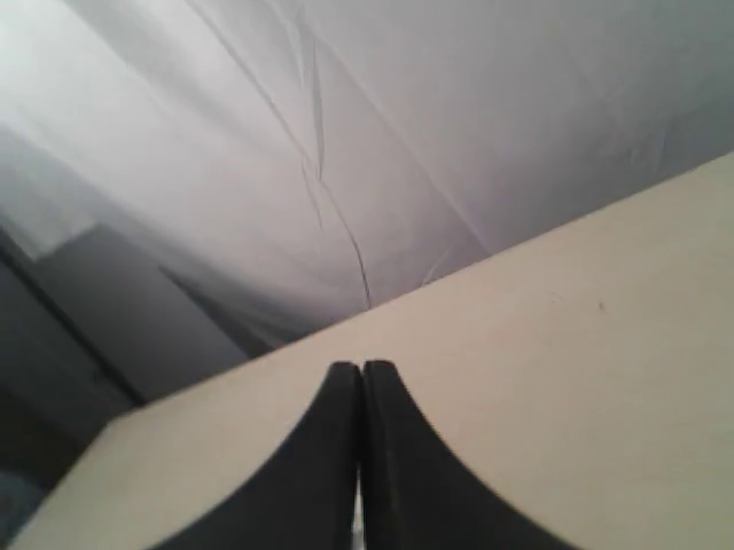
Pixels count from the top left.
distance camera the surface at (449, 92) about 73.9 cm
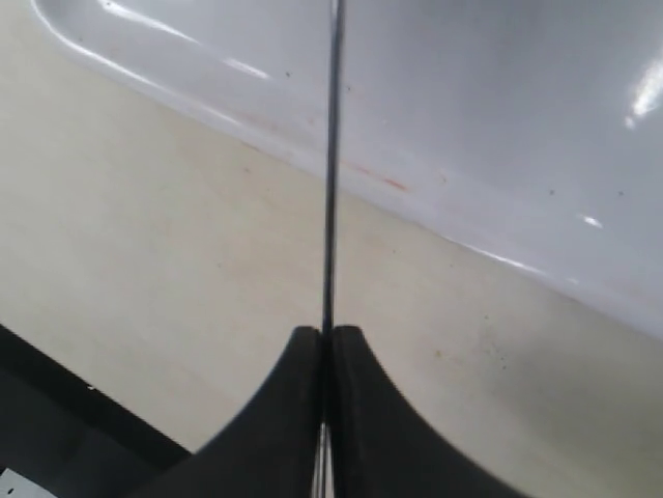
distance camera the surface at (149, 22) about 16.2 cm
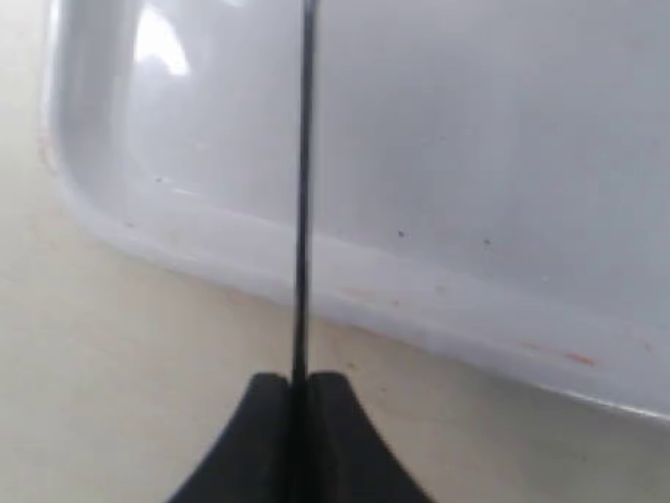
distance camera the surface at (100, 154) about 18.2 cm
